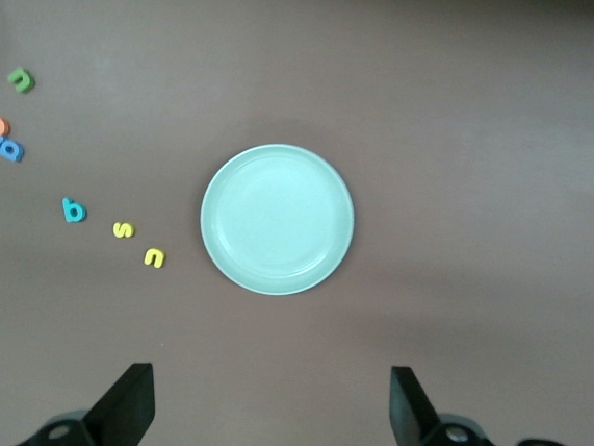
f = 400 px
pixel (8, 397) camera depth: 23 inches
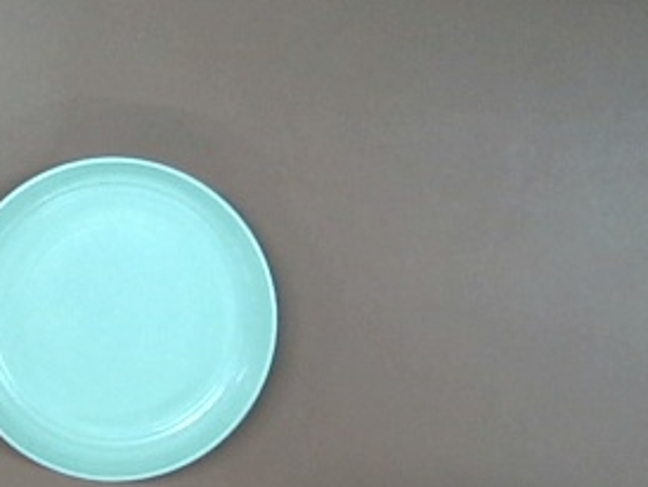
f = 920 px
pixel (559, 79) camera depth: 24 inches
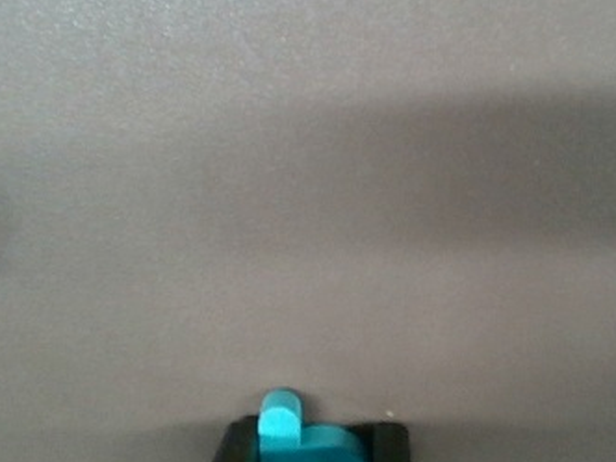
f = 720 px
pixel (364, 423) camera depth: 6 inches
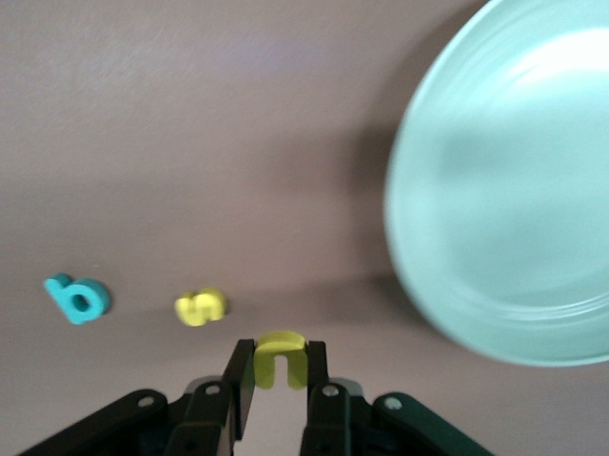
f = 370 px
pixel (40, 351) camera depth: 9 inches
